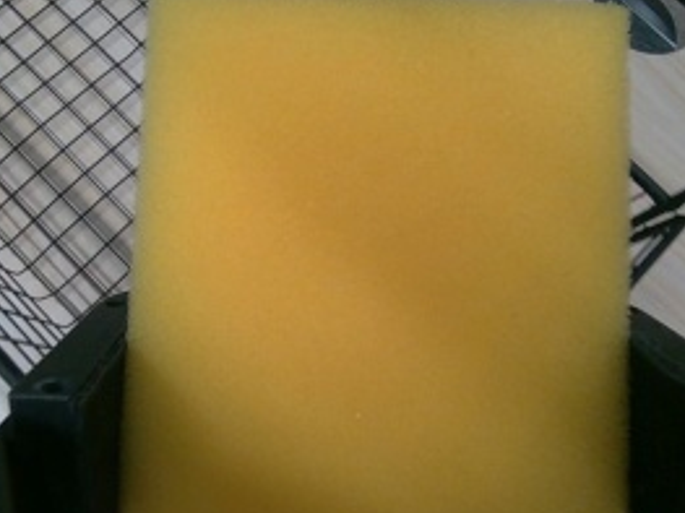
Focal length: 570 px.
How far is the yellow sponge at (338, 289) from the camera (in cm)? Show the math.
Physical span ≈ 6.5 cm
Endpoints: (134, 289), (626, 289)
Apparent span = 626 - 134 = 492 px
Distance = focal length × physical span / apparent span = 570 × 6.5 / 492 = 7.5 cm
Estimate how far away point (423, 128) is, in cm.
7.2
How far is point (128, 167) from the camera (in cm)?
21.9
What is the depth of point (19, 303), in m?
0.209
